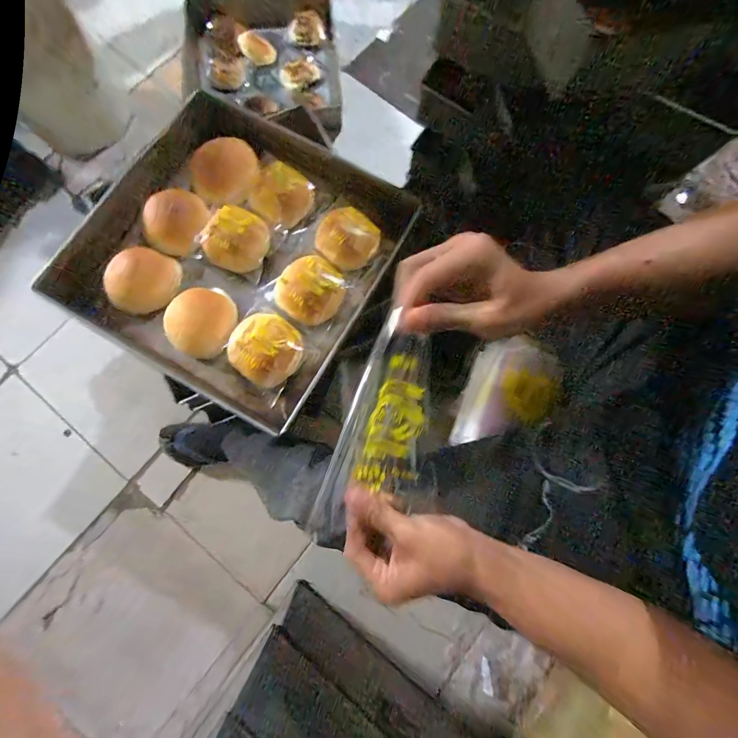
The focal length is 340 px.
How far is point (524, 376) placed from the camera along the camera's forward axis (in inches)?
15.62

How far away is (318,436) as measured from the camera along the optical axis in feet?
1.607

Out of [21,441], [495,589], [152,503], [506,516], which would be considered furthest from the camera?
[21,441]

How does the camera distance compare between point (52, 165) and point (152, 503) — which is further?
point (52, 165)

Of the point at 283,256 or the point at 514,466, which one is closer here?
the point at 514,466

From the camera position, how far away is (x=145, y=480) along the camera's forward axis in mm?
773

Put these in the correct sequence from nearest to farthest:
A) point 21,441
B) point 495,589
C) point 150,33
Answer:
point 495,589 → point 21,441 → point 150,33

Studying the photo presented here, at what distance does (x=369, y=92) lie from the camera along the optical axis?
3.204ft

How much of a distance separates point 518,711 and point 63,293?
110.3 centimetres

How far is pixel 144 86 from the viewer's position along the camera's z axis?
0.998 meters

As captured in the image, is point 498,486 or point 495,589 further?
point 498,486

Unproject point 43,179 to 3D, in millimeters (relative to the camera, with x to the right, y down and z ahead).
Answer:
(-863, -501, 904)

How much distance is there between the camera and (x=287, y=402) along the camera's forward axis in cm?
49.6

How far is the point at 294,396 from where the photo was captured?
497mm

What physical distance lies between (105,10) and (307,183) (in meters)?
1.407

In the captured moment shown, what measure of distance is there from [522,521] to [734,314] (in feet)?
0.843

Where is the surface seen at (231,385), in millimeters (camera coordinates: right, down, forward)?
(-205, 25, 510)

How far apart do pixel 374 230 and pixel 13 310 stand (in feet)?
3.124

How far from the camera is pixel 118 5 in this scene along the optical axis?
1.189 m

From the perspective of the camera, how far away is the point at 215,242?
0.506 metres

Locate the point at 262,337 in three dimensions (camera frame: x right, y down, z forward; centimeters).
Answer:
(-14.8, -4.3, 47.1)

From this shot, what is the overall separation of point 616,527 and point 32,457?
129.6 centimetres

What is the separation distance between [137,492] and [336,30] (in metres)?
1.397
